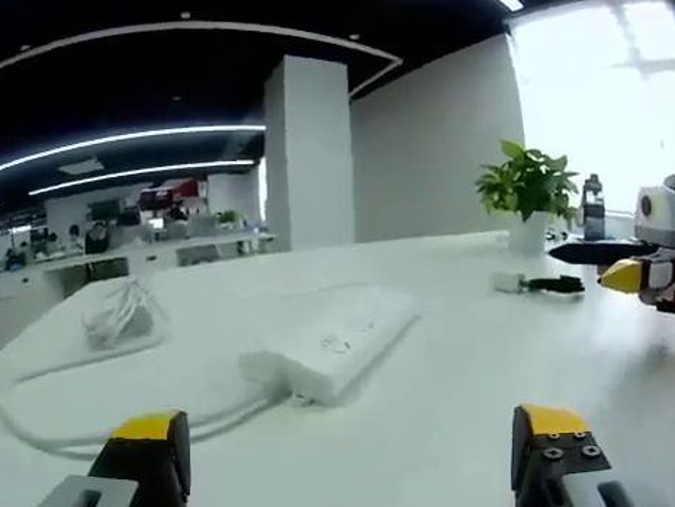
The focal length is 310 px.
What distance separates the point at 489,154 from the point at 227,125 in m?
3.715

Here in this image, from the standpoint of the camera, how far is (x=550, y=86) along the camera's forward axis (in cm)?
174.8

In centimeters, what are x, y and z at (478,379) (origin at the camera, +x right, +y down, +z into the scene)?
(11.1, 9.8, 20.8)

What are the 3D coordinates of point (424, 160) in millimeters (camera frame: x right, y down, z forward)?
(872, -944, 2920)

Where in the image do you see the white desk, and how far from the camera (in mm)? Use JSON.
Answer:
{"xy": [446, 400], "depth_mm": 189}

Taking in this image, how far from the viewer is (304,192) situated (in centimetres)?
306.1

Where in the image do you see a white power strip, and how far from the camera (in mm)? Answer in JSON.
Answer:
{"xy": [330, 342], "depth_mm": 238}

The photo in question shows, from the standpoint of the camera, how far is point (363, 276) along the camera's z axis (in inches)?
23.57

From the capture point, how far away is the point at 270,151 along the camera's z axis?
3.270 m

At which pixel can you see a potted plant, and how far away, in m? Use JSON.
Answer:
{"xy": [530, 189], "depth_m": 0.806}

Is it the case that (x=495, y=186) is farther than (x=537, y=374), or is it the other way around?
(x=495, y=186)

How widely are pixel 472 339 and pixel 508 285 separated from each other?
0.670ft

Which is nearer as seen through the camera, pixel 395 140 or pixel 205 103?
pixel 395 140

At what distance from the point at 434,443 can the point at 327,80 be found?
3546 millimetres

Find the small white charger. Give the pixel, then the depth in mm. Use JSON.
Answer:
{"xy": [511, 284], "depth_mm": 428}

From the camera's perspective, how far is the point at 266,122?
3.318 meters

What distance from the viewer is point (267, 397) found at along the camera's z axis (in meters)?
0.207

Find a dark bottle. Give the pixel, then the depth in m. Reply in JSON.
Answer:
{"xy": [592, 208], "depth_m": 0.659}

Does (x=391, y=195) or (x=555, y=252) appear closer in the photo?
(x=555, y=252)

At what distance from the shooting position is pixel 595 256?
10.60 inches

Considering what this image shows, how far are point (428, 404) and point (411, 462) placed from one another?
58 millimetres

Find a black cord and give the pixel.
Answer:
[556, 285]

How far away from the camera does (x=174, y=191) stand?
15.438ft
